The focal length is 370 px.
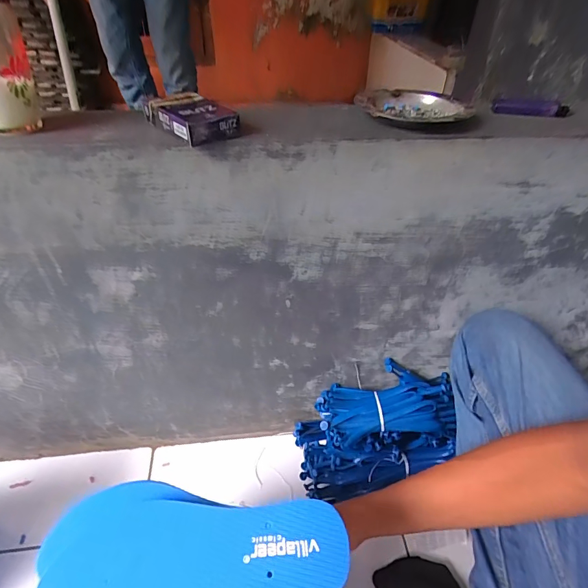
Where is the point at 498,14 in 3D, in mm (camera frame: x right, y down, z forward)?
(477, -652, 860)

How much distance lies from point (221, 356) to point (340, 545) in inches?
11.33

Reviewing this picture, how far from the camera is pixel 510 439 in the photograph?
1.208ft

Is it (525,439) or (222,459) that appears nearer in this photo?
(525,439)

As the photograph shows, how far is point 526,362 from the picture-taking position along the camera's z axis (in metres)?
0.419

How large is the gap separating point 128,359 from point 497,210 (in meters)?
0.503

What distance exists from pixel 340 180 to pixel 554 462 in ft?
1.069

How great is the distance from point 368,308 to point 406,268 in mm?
75

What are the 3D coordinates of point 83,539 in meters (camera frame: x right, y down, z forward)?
(-0.177, 0.206, 0.310)

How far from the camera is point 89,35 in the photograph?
1382 millimetres

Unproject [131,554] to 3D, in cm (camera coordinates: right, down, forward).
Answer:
(-13.4, 21.6, 30.5)

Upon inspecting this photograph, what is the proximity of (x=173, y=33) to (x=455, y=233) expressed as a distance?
1095 millimetres

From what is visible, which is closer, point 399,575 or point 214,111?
point 214,111

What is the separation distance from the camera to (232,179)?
362 millimetres

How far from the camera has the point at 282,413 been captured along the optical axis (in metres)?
0.636

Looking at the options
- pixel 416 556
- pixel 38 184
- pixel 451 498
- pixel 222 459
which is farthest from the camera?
pixel 222 459

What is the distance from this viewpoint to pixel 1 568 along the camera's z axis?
1.715 ft

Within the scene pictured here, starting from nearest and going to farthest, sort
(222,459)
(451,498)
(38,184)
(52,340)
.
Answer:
1. (38,184)
2. (451,498)
3. (52,340)
4. (222,459)

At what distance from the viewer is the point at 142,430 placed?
2.054ft

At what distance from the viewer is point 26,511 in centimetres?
57.7

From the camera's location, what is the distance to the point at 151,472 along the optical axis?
0.624 metres

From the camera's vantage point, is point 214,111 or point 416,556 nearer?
point 214,111

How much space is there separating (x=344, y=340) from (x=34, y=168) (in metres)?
0.410
